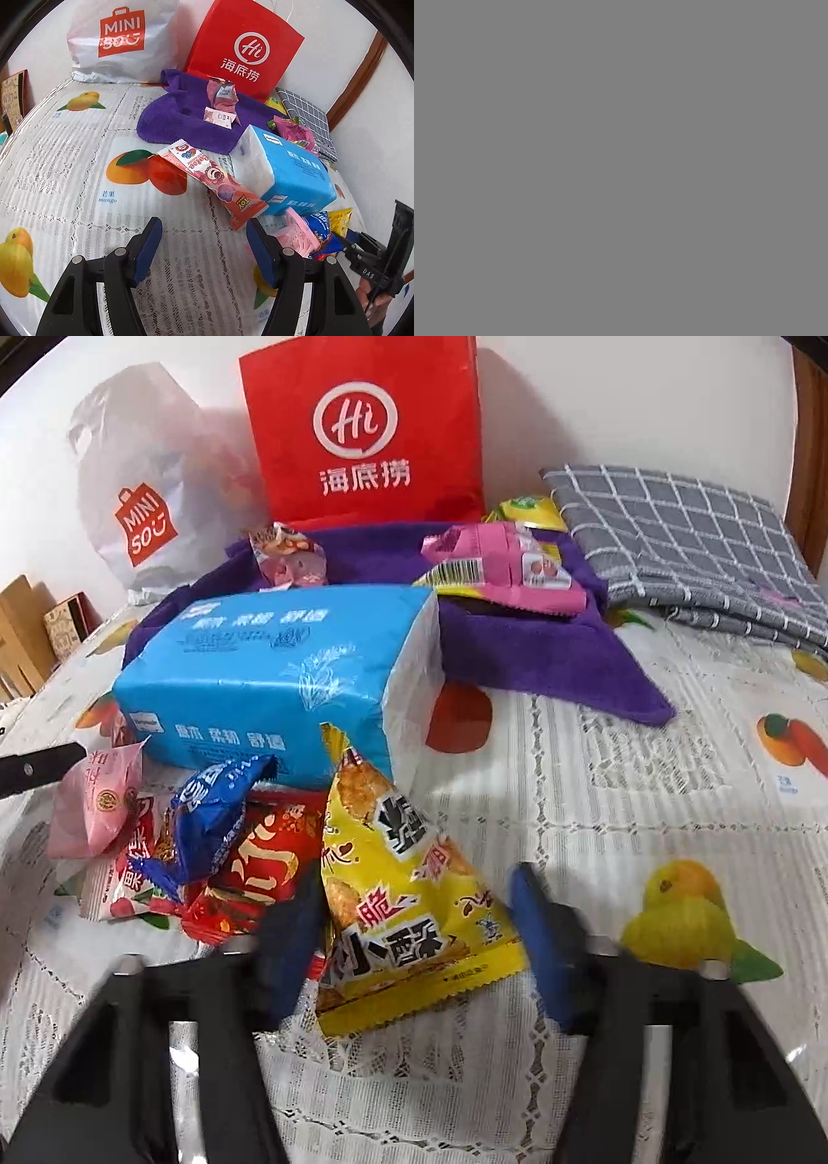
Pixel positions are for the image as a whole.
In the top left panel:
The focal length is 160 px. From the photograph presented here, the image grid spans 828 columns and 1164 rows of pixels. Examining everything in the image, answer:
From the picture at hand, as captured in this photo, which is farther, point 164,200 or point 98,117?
point 98,117

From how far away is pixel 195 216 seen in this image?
0.141 metres

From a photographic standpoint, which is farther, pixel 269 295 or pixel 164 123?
pixel 164 123

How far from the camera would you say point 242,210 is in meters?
0.138

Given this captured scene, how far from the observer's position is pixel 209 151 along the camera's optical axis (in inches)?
8.01

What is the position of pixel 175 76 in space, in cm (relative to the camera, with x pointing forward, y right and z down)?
(26.5, -5.7, -20.6)

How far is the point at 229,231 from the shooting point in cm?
14.3

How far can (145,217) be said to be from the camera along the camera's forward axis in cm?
12.1

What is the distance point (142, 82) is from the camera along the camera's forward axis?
0.873ft

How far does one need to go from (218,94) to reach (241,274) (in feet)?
0.834

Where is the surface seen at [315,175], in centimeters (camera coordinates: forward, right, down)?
(16.3, 13.8, -0.5)

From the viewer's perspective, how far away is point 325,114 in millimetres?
512

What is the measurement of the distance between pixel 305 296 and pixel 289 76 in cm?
60.2

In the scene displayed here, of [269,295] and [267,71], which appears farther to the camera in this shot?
[267,71]

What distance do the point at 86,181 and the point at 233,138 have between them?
0.557 feet

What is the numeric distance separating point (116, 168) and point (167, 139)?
6.7 cm

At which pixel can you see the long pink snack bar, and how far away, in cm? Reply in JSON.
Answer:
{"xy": [210, 178], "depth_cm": 14.7}

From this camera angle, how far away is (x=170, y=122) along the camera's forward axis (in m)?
0.166
